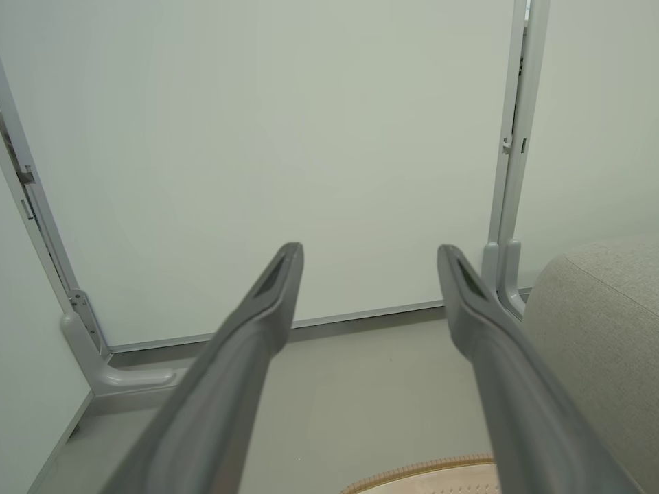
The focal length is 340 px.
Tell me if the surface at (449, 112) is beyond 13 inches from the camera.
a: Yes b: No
a: Yes
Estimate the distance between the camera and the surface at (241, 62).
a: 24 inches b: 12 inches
a: 24 inches
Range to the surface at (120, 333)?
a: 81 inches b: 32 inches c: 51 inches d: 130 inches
b: 32 inches
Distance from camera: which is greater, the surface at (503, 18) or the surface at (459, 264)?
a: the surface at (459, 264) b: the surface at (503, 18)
b: the surface at (503, 18)
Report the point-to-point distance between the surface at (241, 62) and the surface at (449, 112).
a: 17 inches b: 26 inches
a: 17 inches
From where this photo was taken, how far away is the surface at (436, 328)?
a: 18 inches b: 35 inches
b: 35 inches
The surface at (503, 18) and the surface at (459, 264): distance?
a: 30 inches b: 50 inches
a: 30 inches
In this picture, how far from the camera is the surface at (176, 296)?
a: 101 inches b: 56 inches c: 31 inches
c: 31 inches
